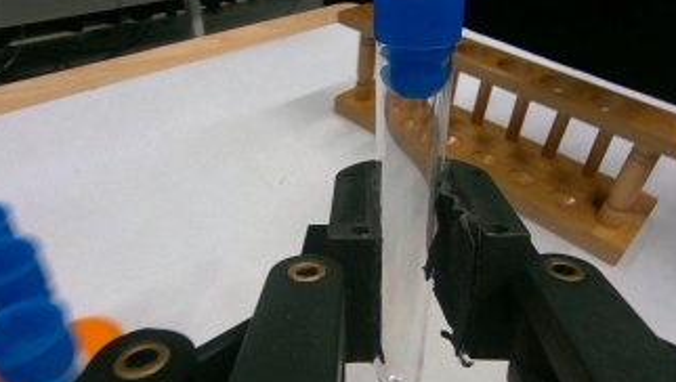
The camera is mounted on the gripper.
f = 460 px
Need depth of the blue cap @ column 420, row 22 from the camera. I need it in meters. 0.066 m
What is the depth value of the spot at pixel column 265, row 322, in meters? 0.062 m
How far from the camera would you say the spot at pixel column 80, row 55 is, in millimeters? 1851 mm
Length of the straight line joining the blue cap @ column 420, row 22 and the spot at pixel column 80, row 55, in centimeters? 212.1 cm
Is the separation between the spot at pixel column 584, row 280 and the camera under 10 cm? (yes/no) yes
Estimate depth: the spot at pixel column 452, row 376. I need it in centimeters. 20.9 cm
